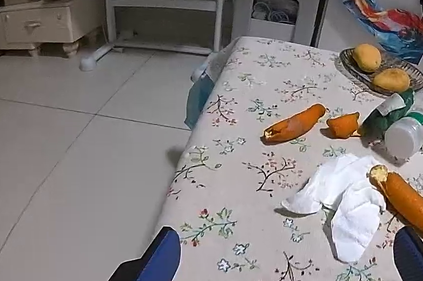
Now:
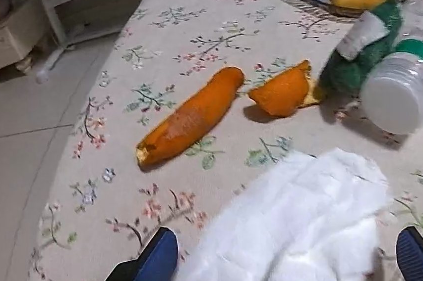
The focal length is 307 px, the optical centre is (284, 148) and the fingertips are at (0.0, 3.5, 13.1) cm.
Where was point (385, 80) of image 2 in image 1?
[399, 128]
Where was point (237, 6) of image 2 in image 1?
[311, 67]
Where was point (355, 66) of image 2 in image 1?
[385, 119]
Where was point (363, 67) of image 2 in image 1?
[389, 121]
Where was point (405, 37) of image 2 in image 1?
[413, 110]
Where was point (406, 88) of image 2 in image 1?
[409, 134]
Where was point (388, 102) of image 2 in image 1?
[399, 139]
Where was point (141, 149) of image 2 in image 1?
[268, 132]
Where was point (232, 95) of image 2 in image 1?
[316, 120]
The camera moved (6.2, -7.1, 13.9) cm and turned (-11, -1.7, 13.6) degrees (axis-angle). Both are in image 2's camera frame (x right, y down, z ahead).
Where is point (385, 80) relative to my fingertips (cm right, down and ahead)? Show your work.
In image 1: (399, 128)
Lens distortion: small
Without the rotation = (399, 128) rotated by (11, 1.7, -13.6) degrees = (399, 38)
Shift in y = 38 - 80 = -42 px
Pixels from centre = 38 - 148 = -110 px
Depth = (focal length * move down - pixels from centre * move ahead) / shift = (307 * (-7.1) - (-110) * 13.9) / (-42) = (-2179.7 - (-1529)) / (-42) = -650.7 / (-42) = 15.5 cm
Right of the camera ≈ 5.4 cm
Down from the camera ≈ -3.7 cm
From the fingertips = (right, down, depth) - fingertips = (5.4, -3.7, 15.5) - (0.0, 3.5, 13.1) = (5.4, -7.2, 2.4) cm
Would closing now pinch that exact spot? no
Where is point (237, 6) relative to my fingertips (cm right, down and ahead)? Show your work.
In image 1: (311, 67)
Lens distortion: too large to triangulate
Depth ≈ 28.3 cm
Right of the camera ≈ -4.8 cm
Down from the camera ≈ -14.4 cm
From the fingertips = (right, down, depth) - fingertips = (-4.8, -14.4, 28.3) - (0.0, 3.5, 13.1) = (-4.8, -17.9, 15.2) cm
Would closing now pinch that exact spot? no
